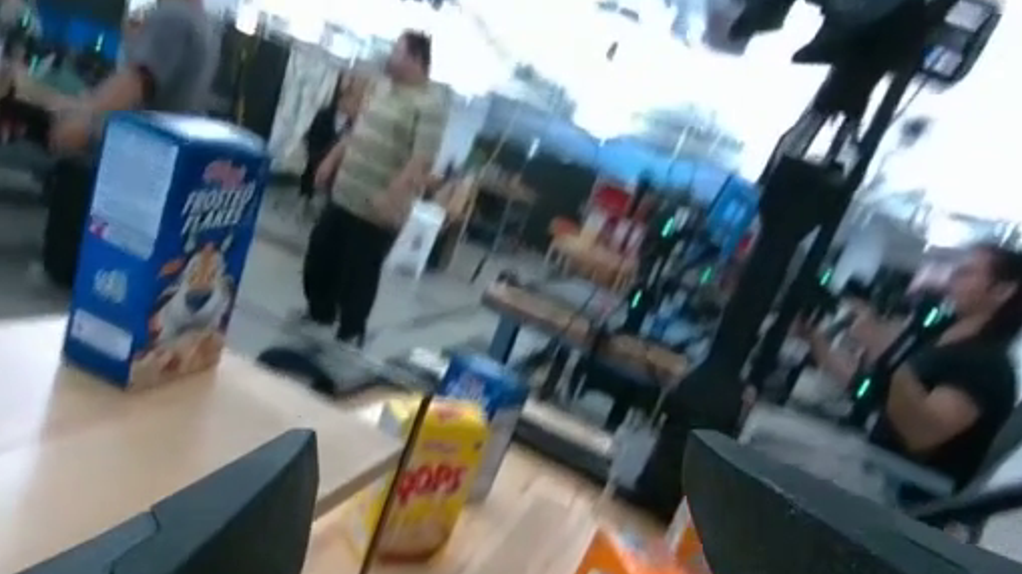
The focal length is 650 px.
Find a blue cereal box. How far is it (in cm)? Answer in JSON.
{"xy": [179, 183], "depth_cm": 28.0}
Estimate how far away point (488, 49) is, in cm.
452.6
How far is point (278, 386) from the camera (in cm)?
36.9
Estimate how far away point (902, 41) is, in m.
0.414
